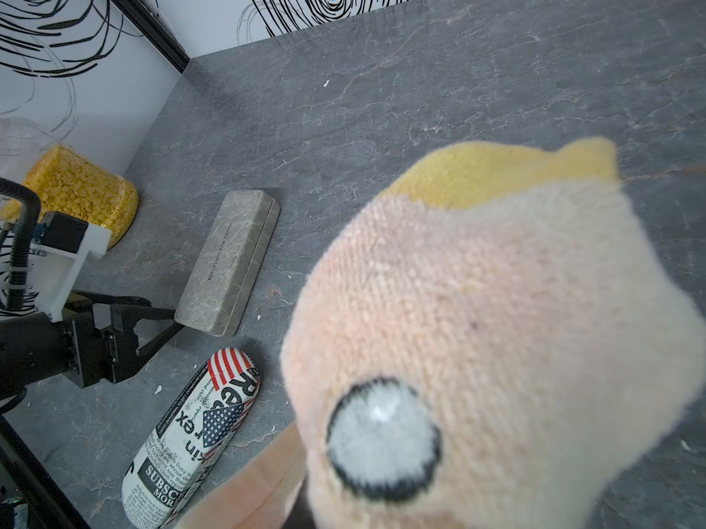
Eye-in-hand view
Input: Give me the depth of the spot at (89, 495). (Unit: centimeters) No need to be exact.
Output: 34 cm
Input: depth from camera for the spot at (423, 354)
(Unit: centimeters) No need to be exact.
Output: 5 cm
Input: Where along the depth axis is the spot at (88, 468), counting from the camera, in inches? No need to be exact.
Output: 14 in
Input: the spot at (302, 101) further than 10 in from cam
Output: Yes
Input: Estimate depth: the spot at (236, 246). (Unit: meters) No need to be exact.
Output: 0.34 m
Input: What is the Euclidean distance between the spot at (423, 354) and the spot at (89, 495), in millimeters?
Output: 476 mm
